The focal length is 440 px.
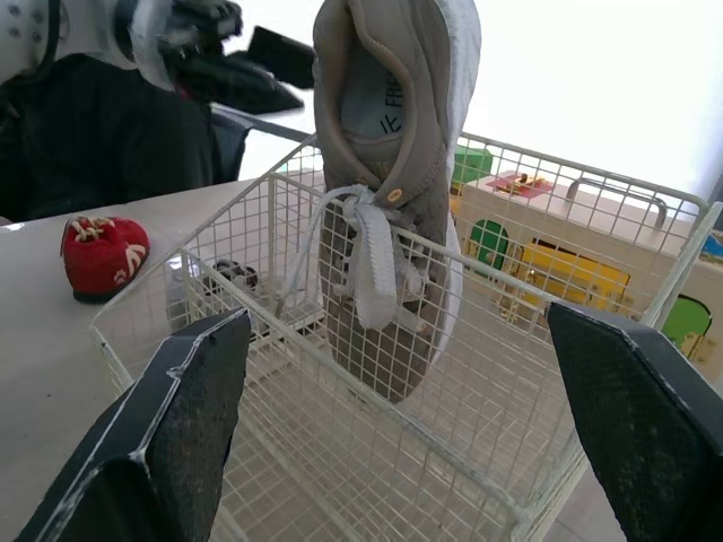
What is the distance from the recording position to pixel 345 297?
274 millimetres

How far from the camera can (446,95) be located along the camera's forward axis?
21.8 centimetres

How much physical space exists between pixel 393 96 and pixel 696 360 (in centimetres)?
33.9

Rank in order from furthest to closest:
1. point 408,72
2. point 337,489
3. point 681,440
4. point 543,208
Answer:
point 543,208 → point 337,489 → point 408,72 → point 681,440

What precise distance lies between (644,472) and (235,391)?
0.073 metres

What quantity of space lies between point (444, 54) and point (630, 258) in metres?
0.269

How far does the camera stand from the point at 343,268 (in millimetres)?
265

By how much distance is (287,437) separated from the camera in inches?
13.08

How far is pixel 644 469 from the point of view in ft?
0.217

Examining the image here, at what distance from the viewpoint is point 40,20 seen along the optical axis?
25.8 cm

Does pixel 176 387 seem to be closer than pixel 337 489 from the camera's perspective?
Yes

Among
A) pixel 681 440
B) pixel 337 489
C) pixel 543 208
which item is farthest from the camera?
pixel 543 208

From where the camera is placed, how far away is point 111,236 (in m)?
0.460

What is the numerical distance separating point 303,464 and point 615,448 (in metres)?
0.277

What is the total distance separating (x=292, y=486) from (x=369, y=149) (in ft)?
0.738

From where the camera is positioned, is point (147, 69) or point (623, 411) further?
point (147, 69)

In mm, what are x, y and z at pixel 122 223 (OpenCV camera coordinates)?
(-269, -54, 492)

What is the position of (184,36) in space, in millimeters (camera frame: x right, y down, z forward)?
(-109, -144, 269)

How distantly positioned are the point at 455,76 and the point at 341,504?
0.875 feet

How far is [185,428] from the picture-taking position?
2.61 inches

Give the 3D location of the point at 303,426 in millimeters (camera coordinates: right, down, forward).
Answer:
(-46, 120, 343)

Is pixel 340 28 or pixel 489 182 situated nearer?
pixel 340 28

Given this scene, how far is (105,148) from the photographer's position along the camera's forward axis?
2.537 ft
